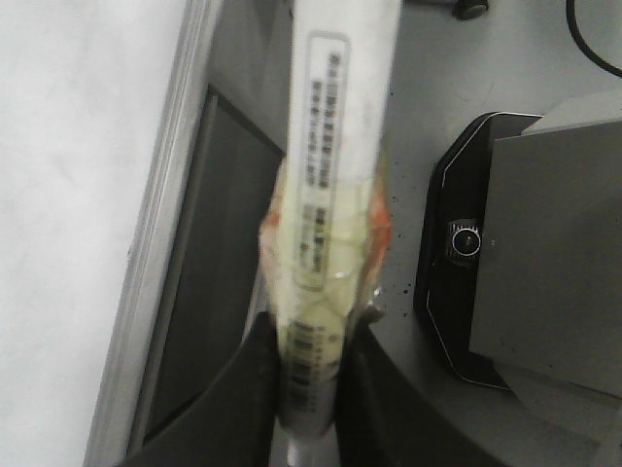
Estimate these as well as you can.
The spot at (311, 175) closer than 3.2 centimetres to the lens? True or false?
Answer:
False.
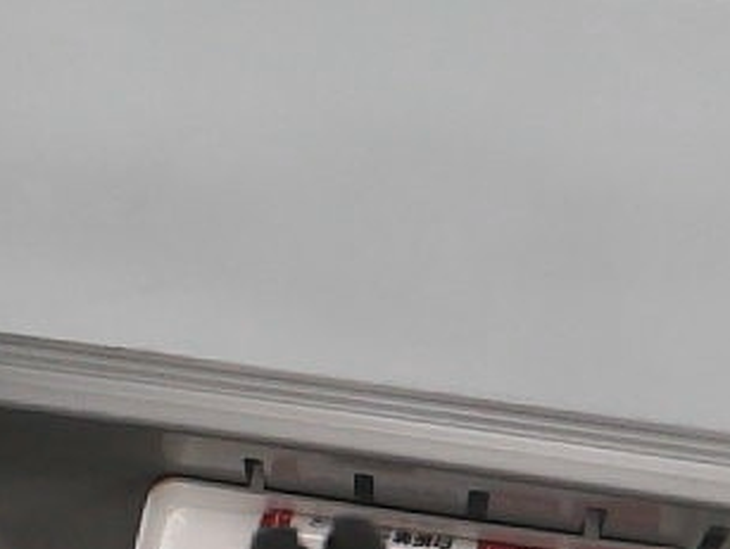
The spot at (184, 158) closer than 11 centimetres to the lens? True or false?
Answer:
False.
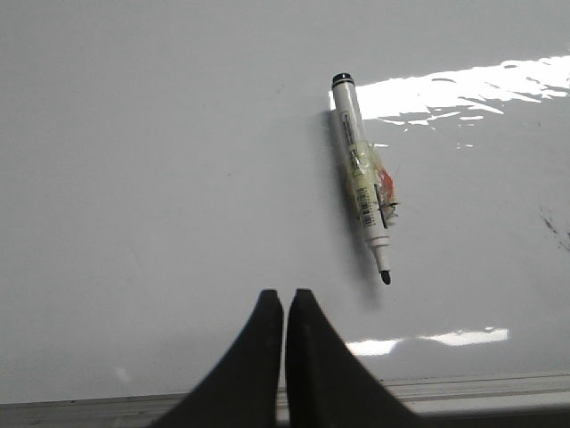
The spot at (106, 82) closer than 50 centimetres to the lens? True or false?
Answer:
True.
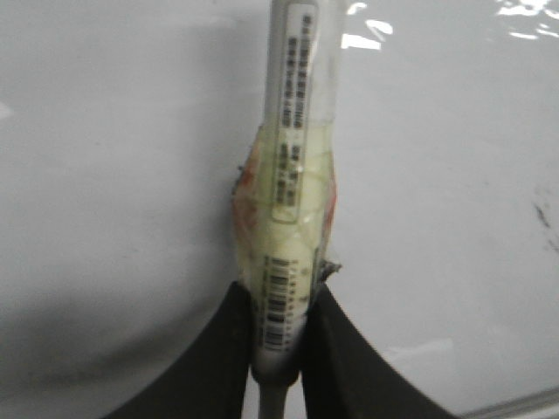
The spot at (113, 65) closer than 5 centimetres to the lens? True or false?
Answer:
False.
